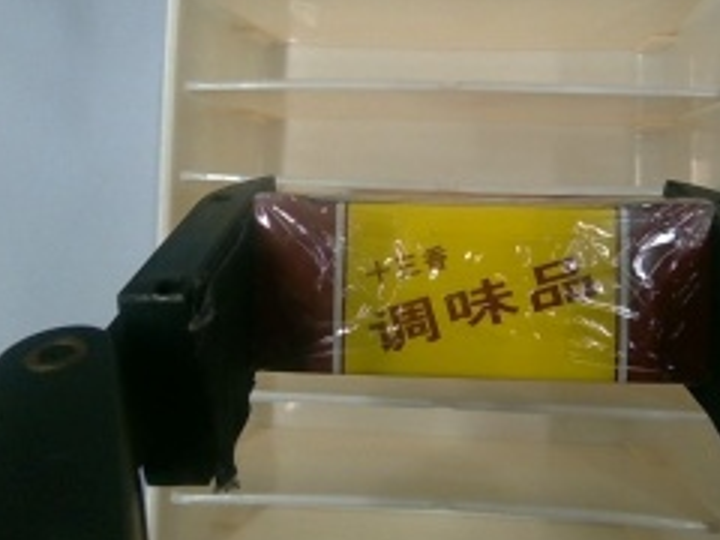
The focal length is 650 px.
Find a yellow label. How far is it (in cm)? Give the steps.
Position in the image: (478, 280)
Opposite edges: (347, 287), (617, 294)
Size in the image = sqrt((617 - 347)^2 + (294 - 287)^2) = 270 px
Actual size: about 3.2 cm
Depth = focal length * actual size / size in the image = 650 * 3.2 / 270 = 7.7 cm
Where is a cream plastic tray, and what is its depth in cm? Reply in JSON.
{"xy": [535, 16], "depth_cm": 17.6}
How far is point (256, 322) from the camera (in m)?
0.083
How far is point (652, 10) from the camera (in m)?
0.168
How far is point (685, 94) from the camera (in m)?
0.147
